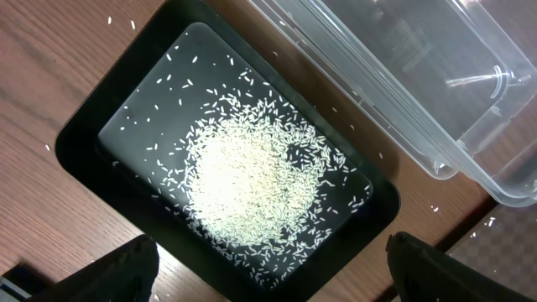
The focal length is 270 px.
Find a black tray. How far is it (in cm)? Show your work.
Location: (86, 156)
Edge pixels: (114, 66), (332, 274)
Size in the image = √((332 - 114)² + (274 - 66)²) = 301 px
True size ≈ 27.9 cm
Depth = focal length × true size / size in the image = 270 × 27.9 / 301 = 25.0 cm
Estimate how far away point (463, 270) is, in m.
0.07
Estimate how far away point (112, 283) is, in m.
0.07
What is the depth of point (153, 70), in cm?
25.8
